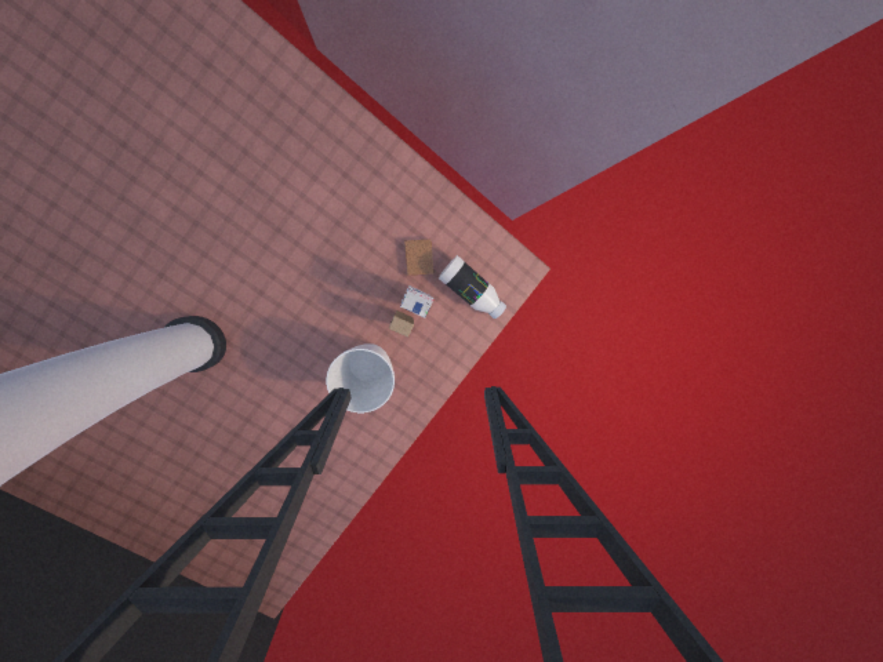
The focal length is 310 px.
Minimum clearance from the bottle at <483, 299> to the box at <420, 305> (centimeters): 3
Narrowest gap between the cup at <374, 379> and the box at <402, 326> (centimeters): 4
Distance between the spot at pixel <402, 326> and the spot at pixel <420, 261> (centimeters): 12
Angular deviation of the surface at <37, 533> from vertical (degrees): 0
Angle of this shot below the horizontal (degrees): 79
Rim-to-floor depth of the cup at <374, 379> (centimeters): 9
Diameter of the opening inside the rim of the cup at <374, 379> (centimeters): 9
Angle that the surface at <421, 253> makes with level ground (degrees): 0
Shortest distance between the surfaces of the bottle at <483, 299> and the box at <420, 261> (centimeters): 1
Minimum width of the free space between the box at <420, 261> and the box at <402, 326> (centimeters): 6
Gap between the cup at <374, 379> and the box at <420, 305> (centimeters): 7
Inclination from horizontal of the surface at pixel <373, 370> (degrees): 0
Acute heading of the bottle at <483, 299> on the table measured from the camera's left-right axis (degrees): 40
